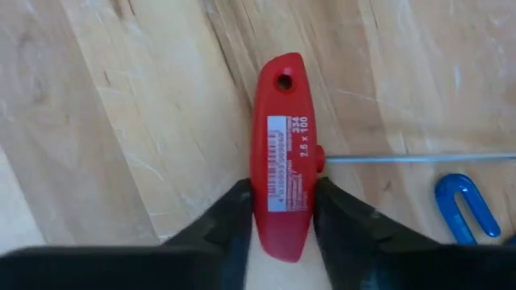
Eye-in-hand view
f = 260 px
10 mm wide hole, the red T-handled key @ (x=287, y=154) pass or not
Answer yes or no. no
